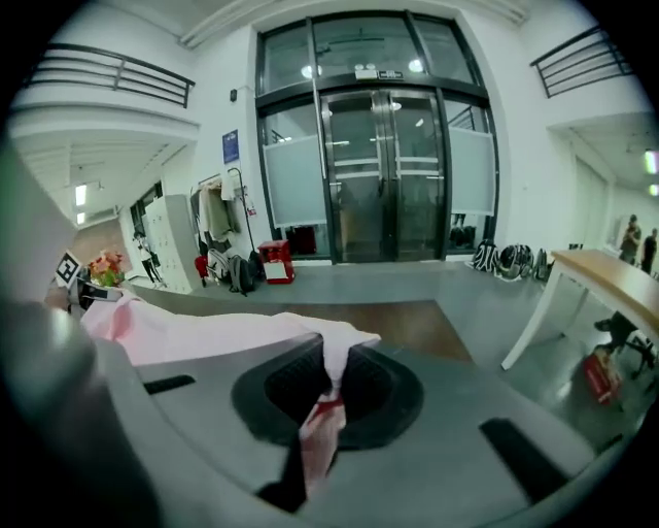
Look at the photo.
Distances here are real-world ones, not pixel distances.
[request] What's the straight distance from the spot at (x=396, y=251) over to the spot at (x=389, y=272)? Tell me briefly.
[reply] approx 0.39 meters
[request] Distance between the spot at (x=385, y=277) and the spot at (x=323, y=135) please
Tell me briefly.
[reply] Straight line: 2.01 meters.
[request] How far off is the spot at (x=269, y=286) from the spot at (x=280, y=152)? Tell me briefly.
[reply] Estimated: 1.90 meters.
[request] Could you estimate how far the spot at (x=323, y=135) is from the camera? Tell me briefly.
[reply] It's about 1.73 meters away.
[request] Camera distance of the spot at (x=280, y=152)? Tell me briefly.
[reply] It's about 1.94 meters away.
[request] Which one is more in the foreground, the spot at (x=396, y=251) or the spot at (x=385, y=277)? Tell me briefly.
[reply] Closer: the spot at (x=385, y=277)
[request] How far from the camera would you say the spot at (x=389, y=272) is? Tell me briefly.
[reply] Around 1.95 meters.
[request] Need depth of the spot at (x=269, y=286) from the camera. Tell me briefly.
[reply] The spot at (x=269, y=286) sits about 1.92 meters away.
